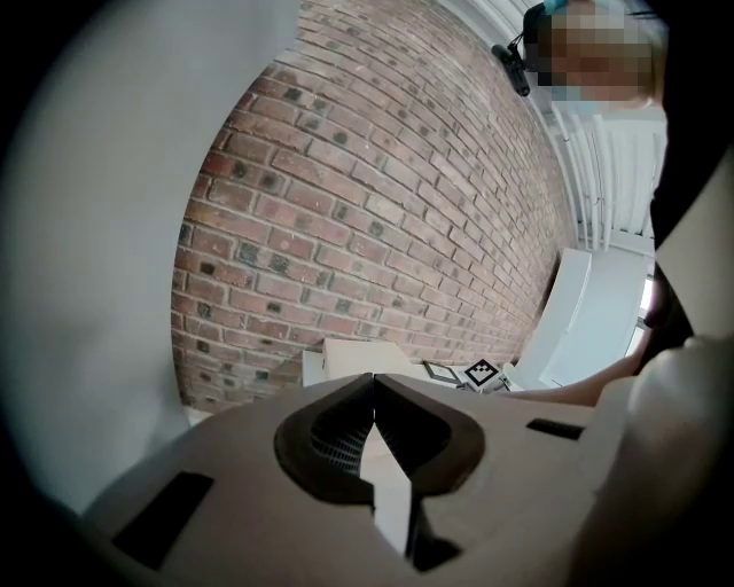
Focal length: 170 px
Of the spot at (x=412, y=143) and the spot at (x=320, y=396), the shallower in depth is the spot at (x=320, y=396).
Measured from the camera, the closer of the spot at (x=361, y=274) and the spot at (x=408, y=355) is the spot at (x=361, y=274).
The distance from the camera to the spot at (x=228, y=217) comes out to 0.32 m.
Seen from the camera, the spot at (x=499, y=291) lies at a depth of 0.81 m.
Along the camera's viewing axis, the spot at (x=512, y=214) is 0.68 m out.
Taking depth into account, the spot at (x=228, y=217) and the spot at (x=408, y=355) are 0.75 m apart.
